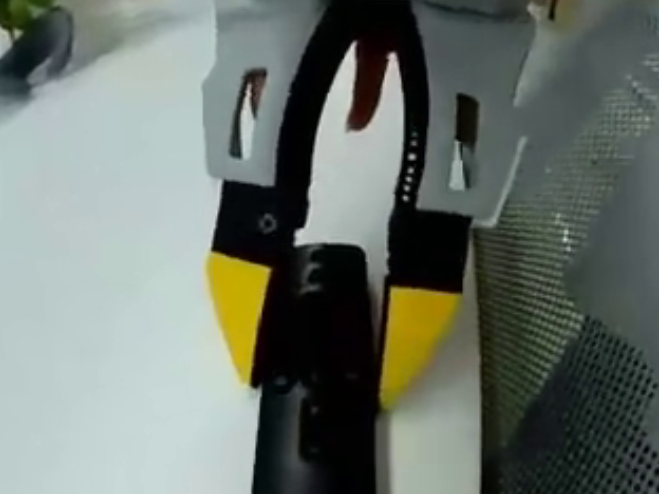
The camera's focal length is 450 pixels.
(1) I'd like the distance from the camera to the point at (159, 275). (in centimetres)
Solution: 19.9 centimetres.
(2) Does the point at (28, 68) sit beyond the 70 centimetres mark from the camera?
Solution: No.
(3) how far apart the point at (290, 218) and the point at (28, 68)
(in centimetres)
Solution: 51.7 centimetres.
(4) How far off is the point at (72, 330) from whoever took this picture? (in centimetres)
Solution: 17.5 centimetres.
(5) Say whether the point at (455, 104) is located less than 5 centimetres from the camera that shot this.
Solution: No.
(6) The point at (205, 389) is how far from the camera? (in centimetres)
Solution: 15.6 centimetres.
